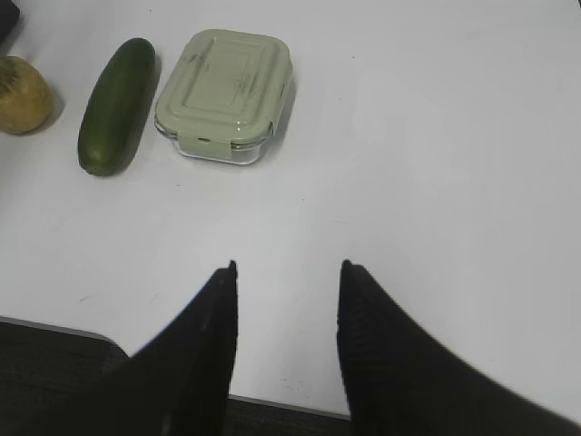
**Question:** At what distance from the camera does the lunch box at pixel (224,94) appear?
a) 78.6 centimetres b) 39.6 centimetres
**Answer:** b

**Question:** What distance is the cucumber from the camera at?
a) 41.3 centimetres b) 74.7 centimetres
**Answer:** a

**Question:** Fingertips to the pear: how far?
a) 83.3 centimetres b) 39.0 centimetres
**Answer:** b

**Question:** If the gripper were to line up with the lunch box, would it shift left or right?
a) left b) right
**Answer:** a

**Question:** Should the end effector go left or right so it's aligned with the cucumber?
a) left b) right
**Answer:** a

